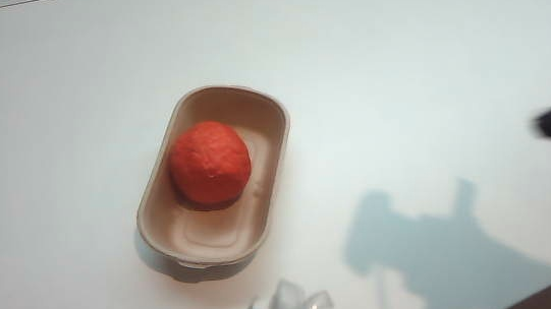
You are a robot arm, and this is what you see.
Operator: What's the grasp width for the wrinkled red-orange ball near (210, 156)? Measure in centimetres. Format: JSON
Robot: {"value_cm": 7.1}
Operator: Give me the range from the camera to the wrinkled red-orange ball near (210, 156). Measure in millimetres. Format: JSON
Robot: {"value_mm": 405}
